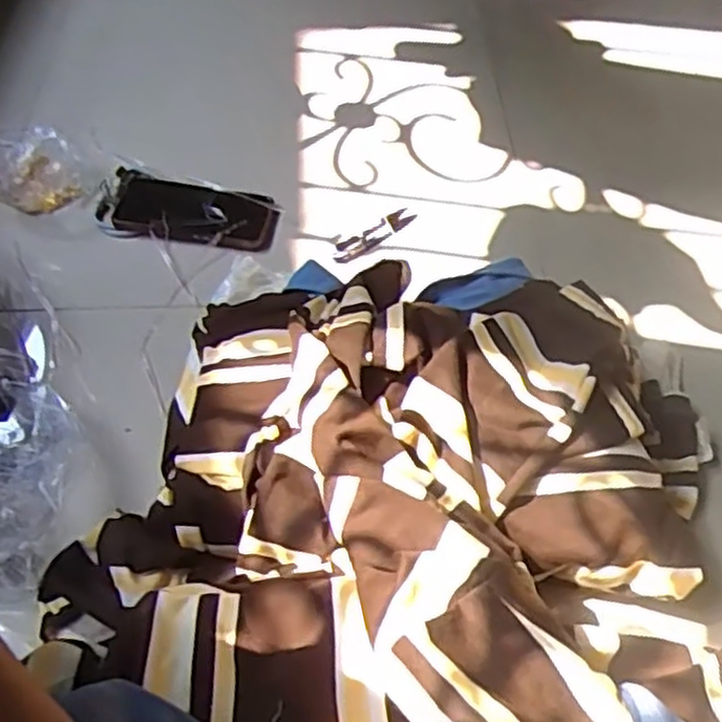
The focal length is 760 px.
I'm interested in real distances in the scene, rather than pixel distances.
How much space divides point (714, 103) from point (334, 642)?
93.5 centimetres

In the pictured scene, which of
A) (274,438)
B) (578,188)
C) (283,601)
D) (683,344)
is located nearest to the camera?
(283,601)

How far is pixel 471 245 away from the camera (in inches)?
33.62

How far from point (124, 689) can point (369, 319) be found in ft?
1.05

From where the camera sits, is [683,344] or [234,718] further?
[683,344]

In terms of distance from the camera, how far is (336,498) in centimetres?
51.0

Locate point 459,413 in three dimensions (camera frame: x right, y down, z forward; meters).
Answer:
(0.073, 0.040, 0.570)

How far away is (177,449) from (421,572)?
0.23 meters

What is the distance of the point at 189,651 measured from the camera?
0.46 meters

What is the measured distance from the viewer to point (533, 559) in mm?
575

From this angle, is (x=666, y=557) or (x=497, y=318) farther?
(x=497, y=318)

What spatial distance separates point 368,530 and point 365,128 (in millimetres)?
623

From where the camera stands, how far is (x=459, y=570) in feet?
1.53

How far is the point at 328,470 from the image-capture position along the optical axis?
0.52 metres

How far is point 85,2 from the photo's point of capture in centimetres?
105.4

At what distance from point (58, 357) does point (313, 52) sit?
0.57 meters

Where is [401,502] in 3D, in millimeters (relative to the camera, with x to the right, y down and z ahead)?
(27, 94, 506)

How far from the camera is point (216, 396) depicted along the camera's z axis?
60.6cm

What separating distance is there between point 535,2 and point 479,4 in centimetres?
8.6

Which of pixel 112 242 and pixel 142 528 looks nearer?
pixel 142 528

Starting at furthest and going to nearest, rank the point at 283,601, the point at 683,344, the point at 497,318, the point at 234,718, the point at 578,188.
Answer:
the point at 578,188
the point at 683,344
the point at 497,318
the point at 283,601
the point at 234,718

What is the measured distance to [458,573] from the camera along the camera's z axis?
46.6 centimetres

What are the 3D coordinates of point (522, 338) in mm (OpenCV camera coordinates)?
(133, -19, 628)
